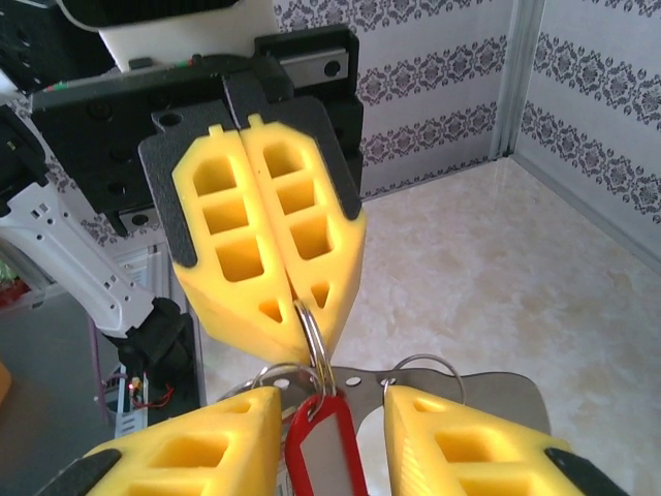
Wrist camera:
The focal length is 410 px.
distance from camera to pixel <160, 450>? No need to be exact. Say it as you would aloud.
Seven centimetres
Pixel <19, 148> — depth? No need to be exact. Say it as you would aloud.
Thirty-seven centimetres
Find the depth of pixel <256, 478>. No need to be exact. Say it as you would aloud.
Seven centimetres
What is the true 3D distance from pixel <117, 43> to pixel <19, 148>? No need to be exact. Say it as you would aloud.
Thirty-four centimetres
